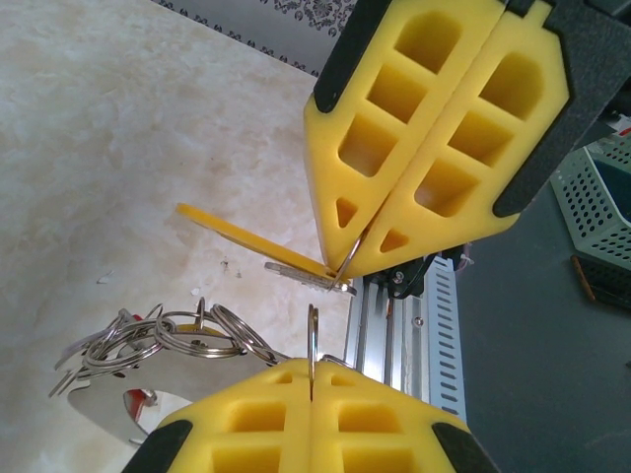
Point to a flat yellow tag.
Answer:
(242, 235)

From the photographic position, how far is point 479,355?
0.408 m

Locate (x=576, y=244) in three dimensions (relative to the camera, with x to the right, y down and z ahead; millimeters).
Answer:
(413, 8, 593)

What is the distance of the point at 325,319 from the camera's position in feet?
1.205

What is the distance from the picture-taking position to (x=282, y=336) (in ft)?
1.119

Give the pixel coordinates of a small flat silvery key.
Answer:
[301,274]

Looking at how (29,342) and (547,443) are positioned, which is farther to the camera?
(547,443)

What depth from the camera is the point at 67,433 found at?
248 millimetres

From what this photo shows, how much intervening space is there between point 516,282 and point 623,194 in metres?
0.368

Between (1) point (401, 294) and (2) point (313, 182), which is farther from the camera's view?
(1) point (401, 294)

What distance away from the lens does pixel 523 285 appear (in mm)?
500

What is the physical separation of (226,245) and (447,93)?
0.317 meters

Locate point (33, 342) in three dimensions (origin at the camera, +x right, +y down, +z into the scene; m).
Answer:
(-0.194, 0.072, 0.270)

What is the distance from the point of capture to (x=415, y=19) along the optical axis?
75 mm

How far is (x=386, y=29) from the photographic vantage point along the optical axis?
0.248 feet

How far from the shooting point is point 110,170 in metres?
0.373

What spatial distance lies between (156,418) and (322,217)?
0.252 metres

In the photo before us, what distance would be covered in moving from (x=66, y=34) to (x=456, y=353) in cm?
57.6
